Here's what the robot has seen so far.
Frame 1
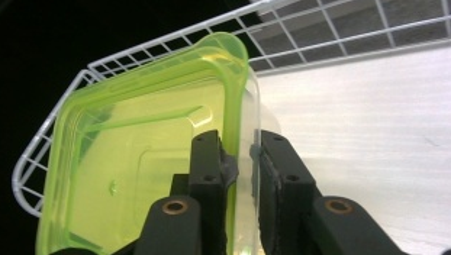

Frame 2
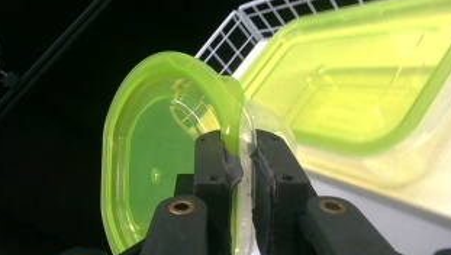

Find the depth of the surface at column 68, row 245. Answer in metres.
1.169

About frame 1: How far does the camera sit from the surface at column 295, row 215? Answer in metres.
0.077

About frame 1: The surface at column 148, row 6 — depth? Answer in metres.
1.324

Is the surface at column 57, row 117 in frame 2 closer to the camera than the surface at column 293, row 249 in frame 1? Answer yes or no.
no

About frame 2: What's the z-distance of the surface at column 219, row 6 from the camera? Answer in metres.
1.305

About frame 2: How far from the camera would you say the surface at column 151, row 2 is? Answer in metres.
1.152

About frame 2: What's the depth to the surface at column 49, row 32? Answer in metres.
1.003

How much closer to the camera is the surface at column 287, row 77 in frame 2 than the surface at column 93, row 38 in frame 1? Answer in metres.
0.954

